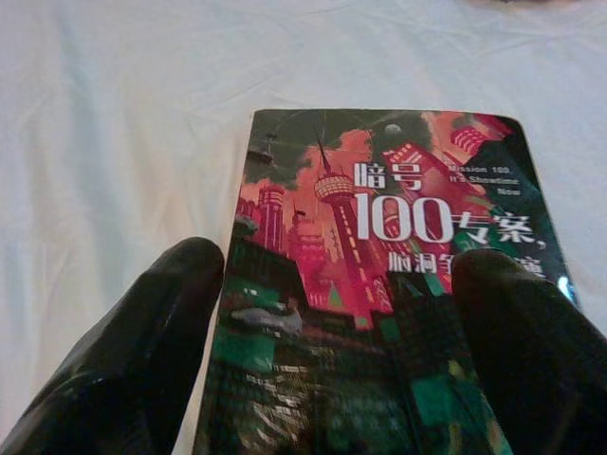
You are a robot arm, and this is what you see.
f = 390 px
Compared with point (475, 220), point (214, 128) is farther from the lens by 10 centimetres.
The photo places point (14, 71) at a depth of 28 centimetres.
Point (25, 120) and point (86, 301) differ in depth, and the closer of them is point (86, 301).
In this image, the depth of point (406, 13) is roughly 30 centimetres.
Point (574, 32) has a depth from the camera of 28 centimetres.
The vector from point (25, 120) to point (574, 32) has a length of 38 centimetres.
